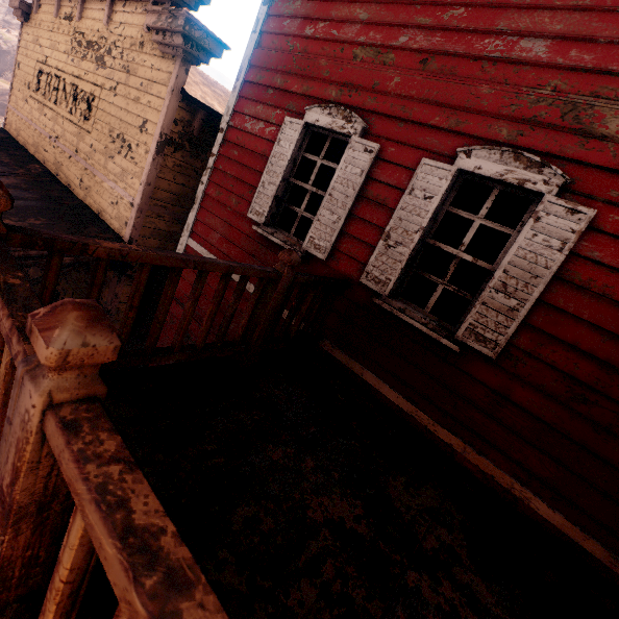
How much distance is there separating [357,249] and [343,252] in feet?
0.60

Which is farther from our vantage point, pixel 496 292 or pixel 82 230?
pixel 82 230

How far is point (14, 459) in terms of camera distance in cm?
75

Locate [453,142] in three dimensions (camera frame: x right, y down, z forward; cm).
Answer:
(137, -160, 318)

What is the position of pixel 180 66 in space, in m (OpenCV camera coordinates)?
(-2.17, -4.11, 5.45)

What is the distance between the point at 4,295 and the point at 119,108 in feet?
25.1

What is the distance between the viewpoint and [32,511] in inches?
32.1

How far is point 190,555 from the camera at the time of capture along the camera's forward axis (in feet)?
1.86

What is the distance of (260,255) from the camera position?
4564 mm

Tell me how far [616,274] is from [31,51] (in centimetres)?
1504

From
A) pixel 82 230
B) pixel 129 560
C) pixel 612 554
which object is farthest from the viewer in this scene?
pixel 82 230

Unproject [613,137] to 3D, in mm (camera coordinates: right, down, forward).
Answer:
(2289, -1309, 2548)

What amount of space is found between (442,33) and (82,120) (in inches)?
320

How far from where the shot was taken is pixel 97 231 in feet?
20.9

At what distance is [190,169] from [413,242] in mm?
5136

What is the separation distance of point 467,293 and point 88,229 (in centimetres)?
675

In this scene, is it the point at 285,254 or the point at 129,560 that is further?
the point at 285,254

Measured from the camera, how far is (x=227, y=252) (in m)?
4.93

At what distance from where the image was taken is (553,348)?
2763mm

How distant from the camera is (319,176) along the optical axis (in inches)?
274

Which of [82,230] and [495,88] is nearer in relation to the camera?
[495,88]

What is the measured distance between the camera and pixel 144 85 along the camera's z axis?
610cm

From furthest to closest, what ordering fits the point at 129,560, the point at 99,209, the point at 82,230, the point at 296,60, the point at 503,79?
the point at 99,209
the point at 82,230
the point at 296,60
the point at 503,79
the point at 129,560
